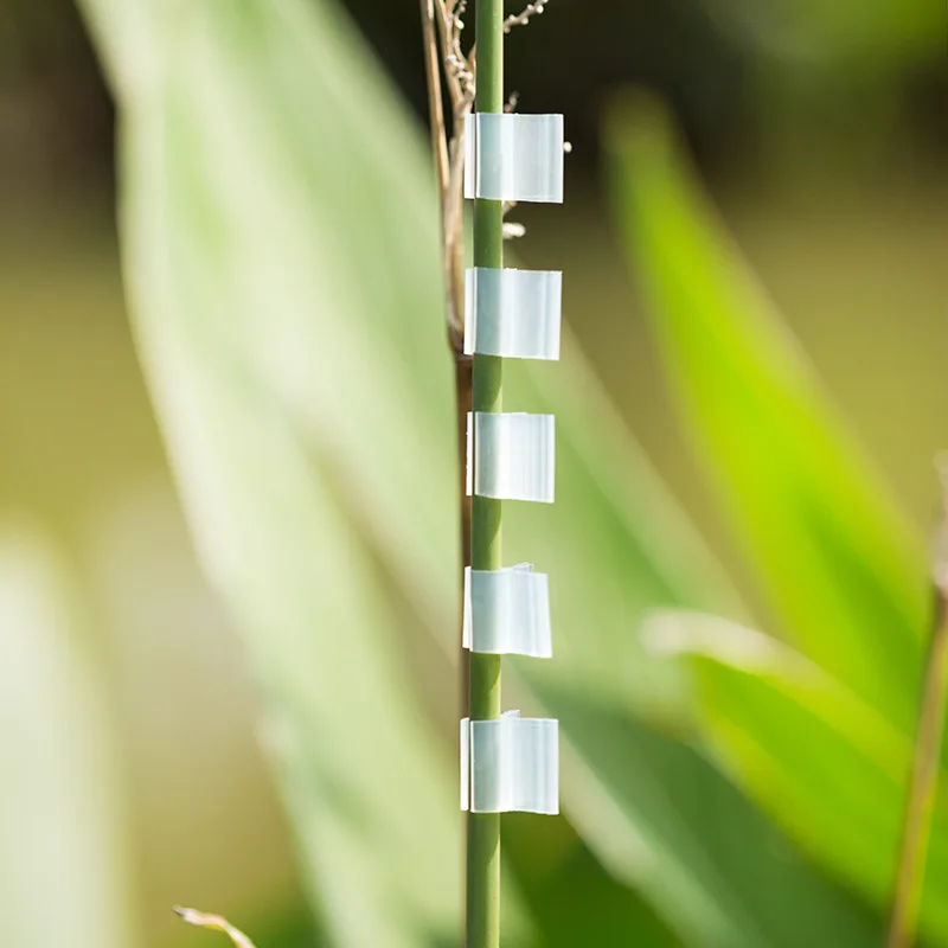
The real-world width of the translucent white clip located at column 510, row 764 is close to 1.9 centimetres.
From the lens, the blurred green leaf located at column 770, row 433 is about 63.7 centimetres away.
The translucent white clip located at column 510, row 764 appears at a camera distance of 34.4 centimetres.
